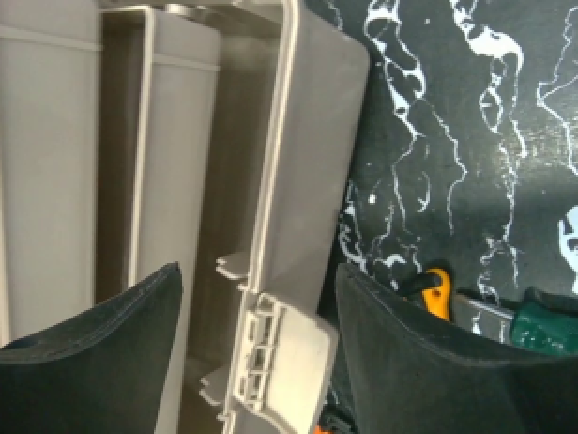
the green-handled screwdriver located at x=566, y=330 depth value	22 centimetres
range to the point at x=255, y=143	34 centimetres
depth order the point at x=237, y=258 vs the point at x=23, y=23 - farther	The point at x=237, y=258
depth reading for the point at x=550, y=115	23 centimetres
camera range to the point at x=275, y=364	25 centimetres
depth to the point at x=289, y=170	22 centimetres
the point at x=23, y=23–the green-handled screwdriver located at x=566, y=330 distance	29 centimetres
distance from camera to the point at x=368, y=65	28 centimetres
